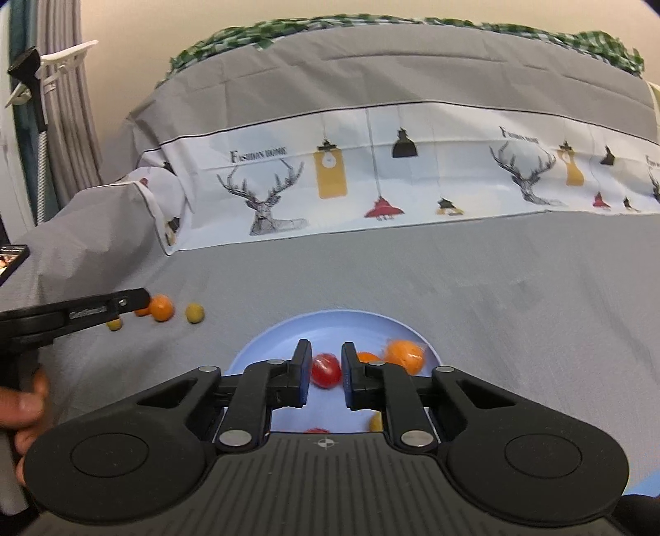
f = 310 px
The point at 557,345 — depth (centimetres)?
26.4 centimetres
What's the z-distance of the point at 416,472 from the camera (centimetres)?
4.7 centimetres
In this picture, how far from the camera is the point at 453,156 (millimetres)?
606 millimetres
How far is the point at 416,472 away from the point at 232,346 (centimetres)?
32.9 centimetres
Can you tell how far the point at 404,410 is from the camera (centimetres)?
7.0 centimetres
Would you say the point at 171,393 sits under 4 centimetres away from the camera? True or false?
false
